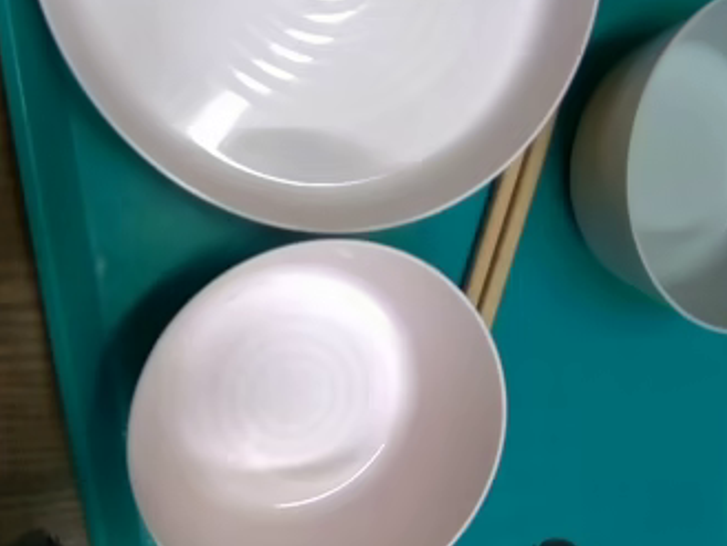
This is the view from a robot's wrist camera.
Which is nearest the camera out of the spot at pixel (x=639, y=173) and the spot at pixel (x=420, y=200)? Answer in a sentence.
The spot at pixel (x=639, y=173) and the spot at pixel (x=420, y=200) differ in depth, and the closer of them is the spot at pixel (x=420, y=200).

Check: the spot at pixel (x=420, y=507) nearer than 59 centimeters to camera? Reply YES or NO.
YES

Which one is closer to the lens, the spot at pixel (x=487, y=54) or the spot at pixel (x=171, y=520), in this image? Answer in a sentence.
From the camera's viewpoint, the closer of the spot at pixel (x=487, y=54) and the spot at pixel (x=171, y=520) is the spot at pixel (x=171, y=520).

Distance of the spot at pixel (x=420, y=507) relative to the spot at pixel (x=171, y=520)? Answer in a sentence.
The distance separating the spot at pixel (x=171, y=520) and the spot at pixel (x=420, y=507) is roughly 8.6 centimeters.

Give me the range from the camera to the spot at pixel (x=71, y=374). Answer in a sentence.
The spot at pixel (x=71, y=374) is at a depth of 21.9 centimeters.

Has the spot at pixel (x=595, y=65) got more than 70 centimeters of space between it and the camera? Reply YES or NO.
NO

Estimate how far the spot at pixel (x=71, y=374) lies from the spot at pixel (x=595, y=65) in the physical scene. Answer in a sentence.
The actual distance between the spot at pixel (x=595, y=65) and the spot at pixel (x=71, y=374) is close to 22.0 centimeters.

